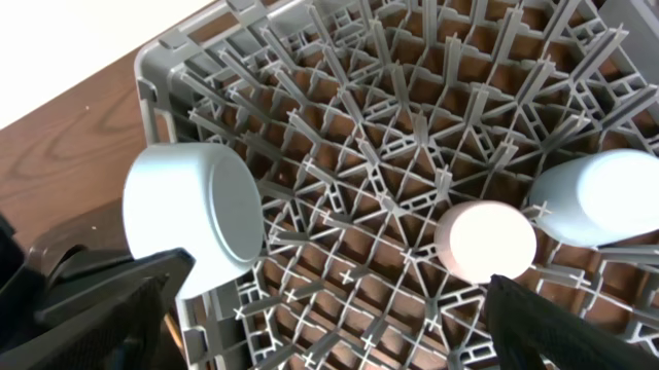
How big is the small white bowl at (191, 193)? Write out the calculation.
True size ≈ 9.8 cm
Edge pixels: (182, 144), (203, 291)
Size in the image = √((203 - 182)² + (291 - 144)²) = 148 px
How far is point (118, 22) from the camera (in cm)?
48.8
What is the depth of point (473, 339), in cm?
31.0
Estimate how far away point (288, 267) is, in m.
0.36
